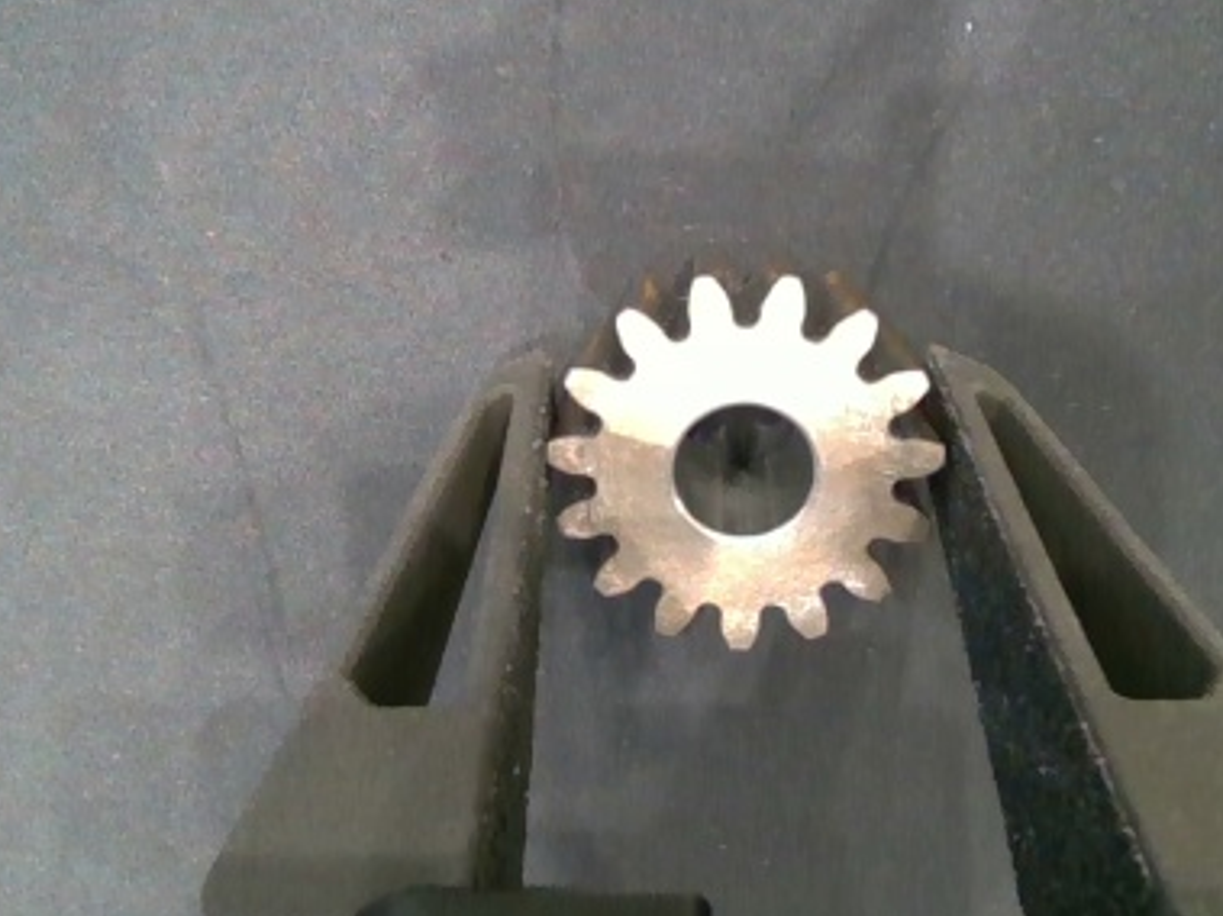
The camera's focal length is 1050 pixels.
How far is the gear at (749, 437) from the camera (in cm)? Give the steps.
Physical size ≈ 3.7 cm
Opposite edges: (708, 605), (789, 279)
Apparent size = √((789 − 708)² + (605 − 279)²) = 336 px
Distance = focal length × physical size ÷ apparent size = 1050 × 3.7 ÷ 336 = 11.6 cm
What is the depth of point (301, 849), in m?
0.066
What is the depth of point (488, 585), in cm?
8.5
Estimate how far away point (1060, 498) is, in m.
0.097
